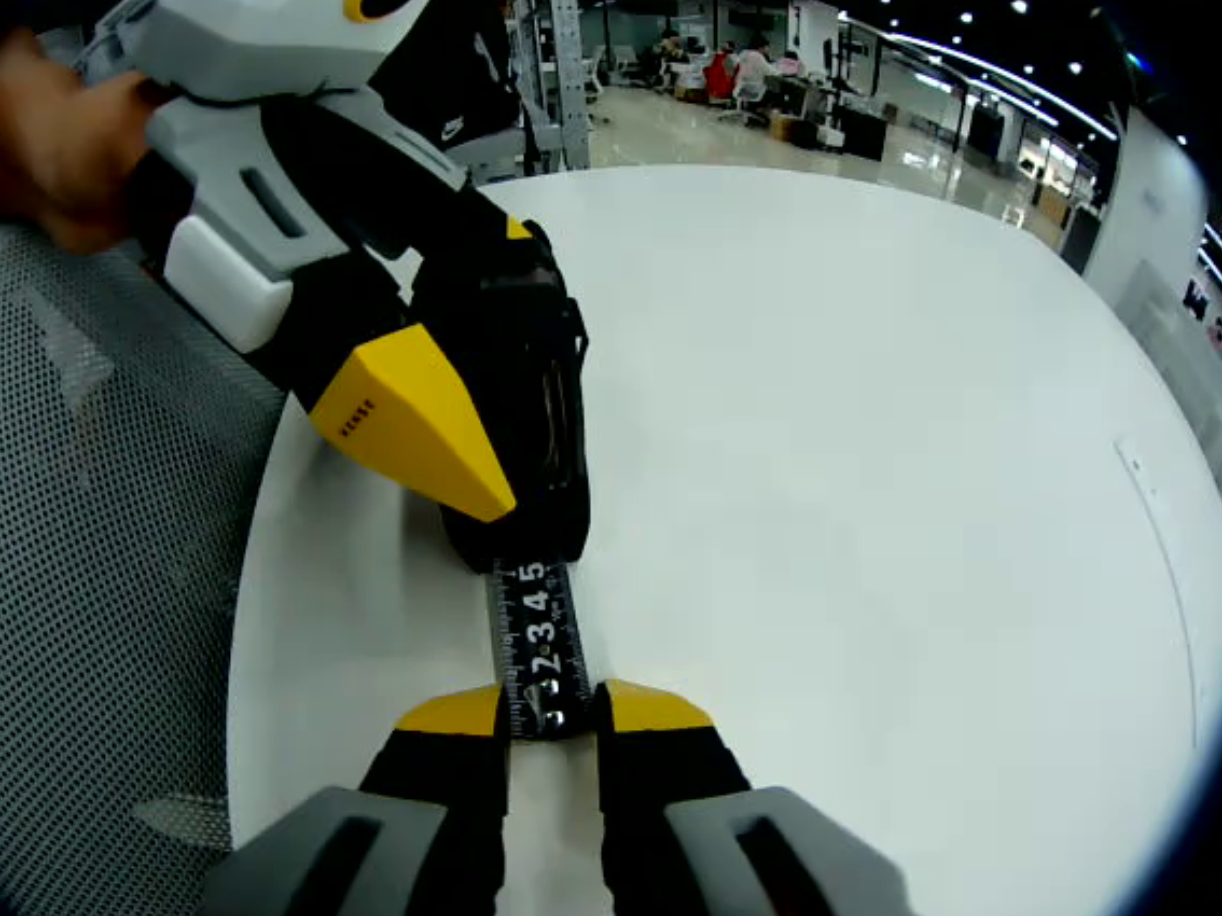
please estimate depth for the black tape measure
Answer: 0.117 m
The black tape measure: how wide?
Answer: 0.023 m
